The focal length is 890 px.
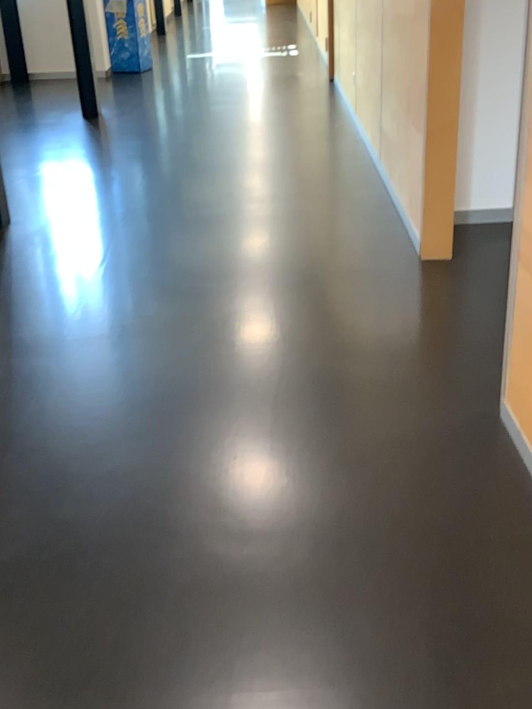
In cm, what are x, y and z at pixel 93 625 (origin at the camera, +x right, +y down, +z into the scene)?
(-41, 65, 217)

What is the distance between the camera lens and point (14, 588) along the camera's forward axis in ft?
7.55

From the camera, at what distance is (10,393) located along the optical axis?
3237 millimetres

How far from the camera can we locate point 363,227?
4775 mm

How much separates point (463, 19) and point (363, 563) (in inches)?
116

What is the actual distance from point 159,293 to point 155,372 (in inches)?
30.5

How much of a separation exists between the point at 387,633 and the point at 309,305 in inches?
77.1

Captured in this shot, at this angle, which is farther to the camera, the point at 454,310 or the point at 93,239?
the point at 93,239

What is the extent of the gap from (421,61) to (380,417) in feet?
5.92

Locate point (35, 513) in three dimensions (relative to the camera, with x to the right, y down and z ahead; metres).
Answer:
(-0.66, 0.45, 2.59)

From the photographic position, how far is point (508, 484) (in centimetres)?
258

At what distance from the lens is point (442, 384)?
3.18m

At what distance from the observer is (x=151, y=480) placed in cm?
271

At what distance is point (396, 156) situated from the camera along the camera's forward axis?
191 inches

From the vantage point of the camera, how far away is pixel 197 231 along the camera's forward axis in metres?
4.81

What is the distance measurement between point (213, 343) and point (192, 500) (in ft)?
3.45

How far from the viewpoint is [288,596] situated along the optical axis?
2.22 meters

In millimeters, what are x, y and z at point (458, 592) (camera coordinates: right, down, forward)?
(476, 586, 2205)

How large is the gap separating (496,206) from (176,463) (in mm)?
2696
